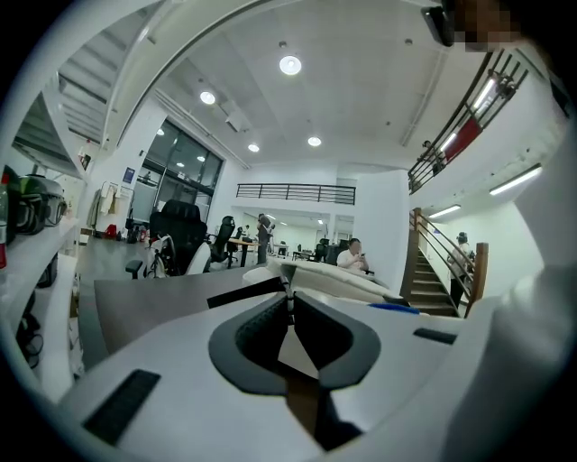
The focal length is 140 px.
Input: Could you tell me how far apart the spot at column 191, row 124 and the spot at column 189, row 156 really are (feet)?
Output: About 4.3 ft.
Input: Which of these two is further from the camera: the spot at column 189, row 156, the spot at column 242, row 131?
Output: The spot at column 242, row 131.
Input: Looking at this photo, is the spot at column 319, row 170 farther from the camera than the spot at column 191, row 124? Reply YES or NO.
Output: YES.
